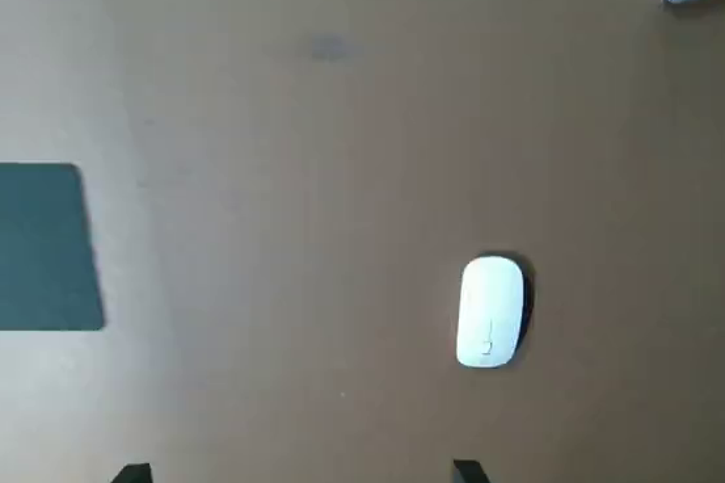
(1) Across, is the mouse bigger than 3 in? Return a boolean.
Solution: False
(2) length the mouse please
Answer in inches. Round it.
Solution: around 4 in
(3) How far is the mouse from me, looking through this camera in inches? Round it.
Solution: The depth is 19 in.
